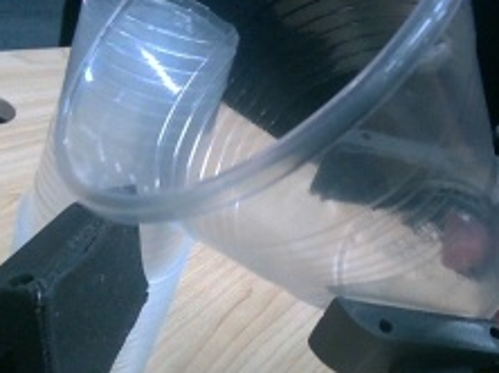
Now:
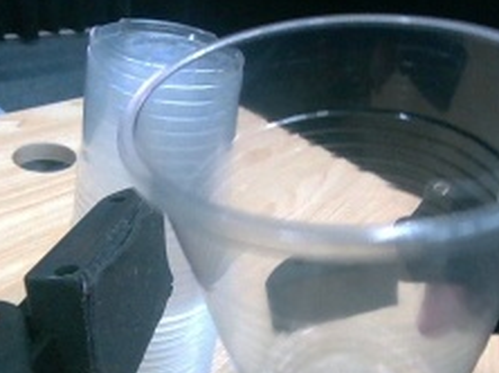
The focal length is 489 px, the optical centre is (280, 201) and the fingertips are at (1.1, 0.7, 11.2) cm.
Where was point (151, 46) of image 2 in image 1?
[149, 9]
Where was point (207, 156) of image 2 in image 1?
[192, 128]
